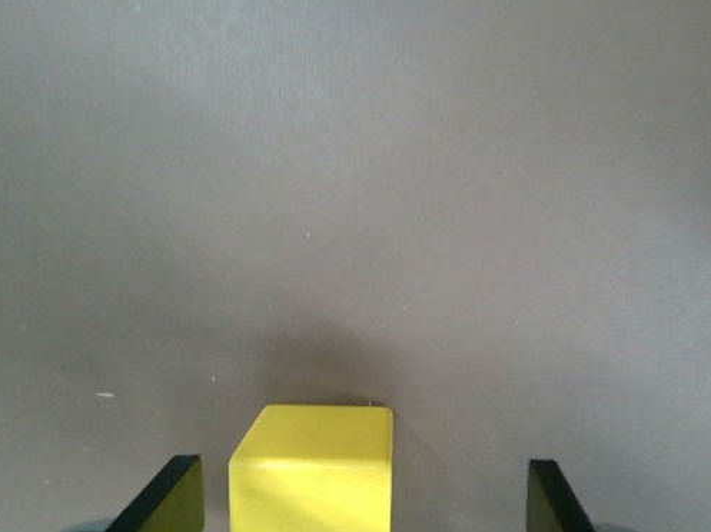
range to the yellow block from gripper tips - 0.020 m.
